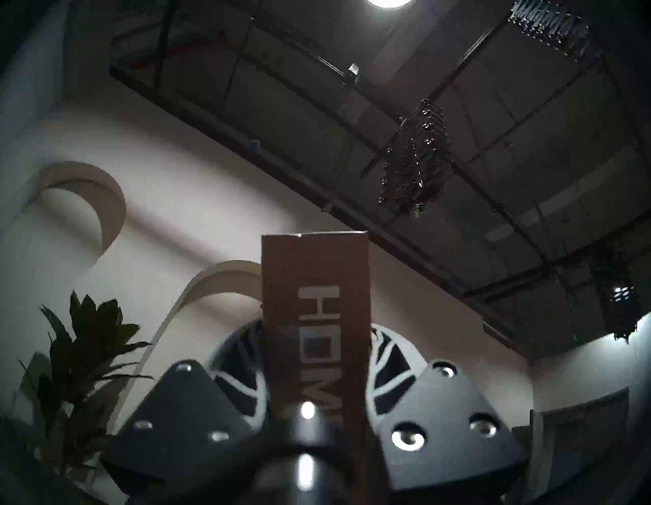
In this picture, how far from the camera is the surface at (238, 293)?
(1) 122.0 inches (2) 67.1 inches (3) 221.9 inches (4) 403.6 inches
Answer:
(2)
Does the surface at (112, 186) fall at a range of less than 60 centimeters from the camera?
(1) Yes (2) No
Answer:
(2)
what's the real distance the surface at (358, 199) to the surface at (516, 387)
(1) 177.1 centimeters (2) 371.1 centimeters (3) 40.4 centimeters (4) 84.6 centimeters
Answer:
(2)
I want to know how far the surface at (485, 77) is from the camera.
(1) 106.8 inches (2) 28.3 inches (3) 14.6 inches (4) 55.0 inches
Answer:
(1)
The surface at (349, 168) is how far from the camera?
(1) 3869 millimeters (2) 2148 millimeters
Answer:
(1)
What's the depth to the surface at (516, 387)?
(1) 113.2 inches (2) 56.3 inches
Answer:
(1)
